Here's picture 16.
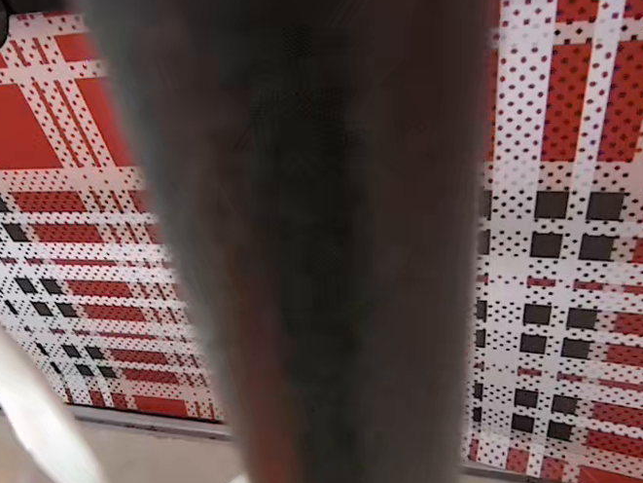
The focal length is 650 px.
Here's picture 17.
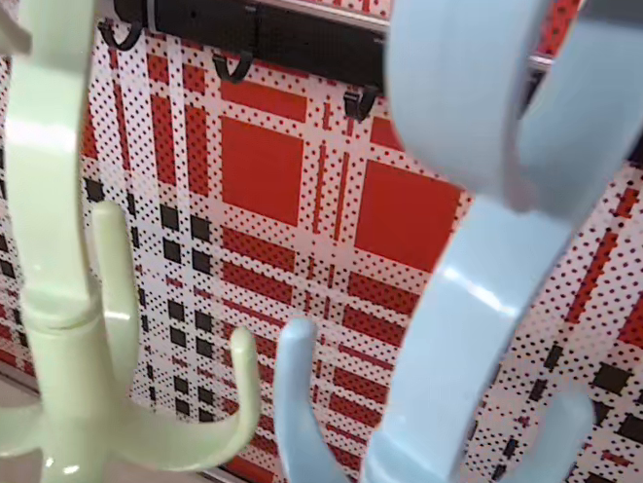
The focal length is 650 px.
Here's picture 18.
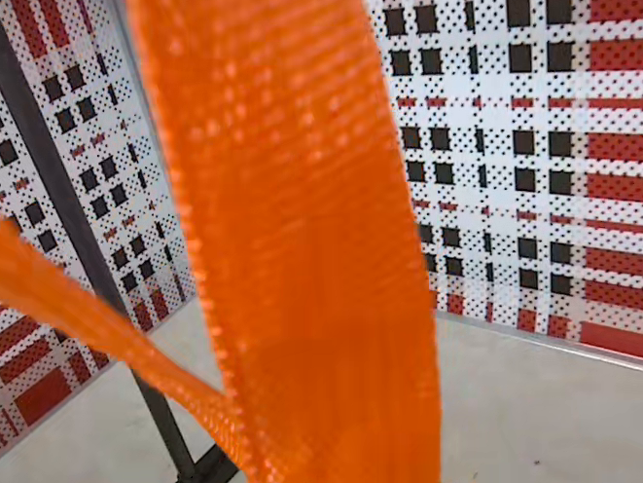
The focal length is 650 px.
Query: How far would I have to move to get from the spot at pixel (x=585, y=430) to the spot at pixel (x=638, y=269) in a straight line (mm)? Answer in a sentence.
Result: From the spot at pixel (x=585, y=430) to the spot at pixel (x=638, y=269) it is 146 mm.
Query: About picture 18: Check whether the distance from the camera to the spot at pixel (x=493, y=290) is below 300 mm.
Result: nope
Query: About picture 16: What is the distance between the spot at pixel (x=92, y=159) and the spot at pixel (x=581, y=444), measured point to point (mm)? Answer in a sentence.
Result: Measured in 3D, the distance from the spot at pixel (x=92, y=159) to the spot at pixel (x=581, y=444) is 471 mm.
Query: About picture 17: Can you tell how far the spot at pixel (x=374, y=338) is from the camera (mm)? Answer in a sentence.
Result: The scene depth at the spot at pixel (x=374, y=338) is 543 mm.
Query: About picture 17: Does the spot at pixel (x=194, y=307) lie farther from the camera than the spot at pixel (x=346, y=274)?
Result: yep
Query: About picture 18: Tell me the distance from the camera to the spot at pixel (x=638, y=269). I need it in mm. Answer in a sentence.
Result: From where the picture was taken, the spot at pixel (x=638, y=269) is about 597 mm away.
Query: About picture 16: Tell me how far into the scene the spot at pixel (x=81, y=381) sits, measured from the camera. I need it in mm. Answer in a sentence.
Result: From where the picture was taken, the spot at pixel (x=81, y=381) is about 735 mm away.
